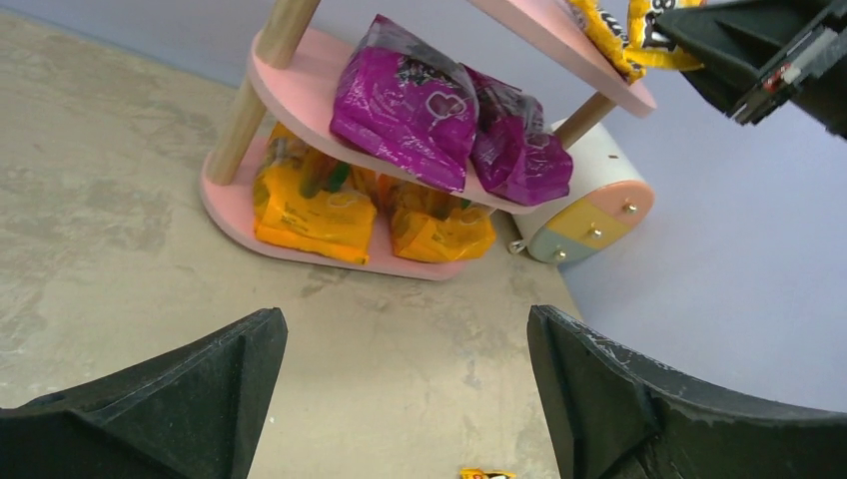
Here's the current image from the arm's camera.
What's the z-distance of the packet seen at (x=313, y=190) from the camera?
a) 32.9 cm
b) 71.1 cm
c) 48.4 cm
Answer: c
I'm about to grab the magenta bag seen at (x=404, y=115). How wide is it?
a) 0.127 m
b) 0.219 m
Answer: a
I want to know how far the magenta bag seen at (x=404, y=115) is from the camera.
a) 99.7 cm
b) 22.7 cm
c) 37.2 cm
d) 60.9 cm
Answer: c
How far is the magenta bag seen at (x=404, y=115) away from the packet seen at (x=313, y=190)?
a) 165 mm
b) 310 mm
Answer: a
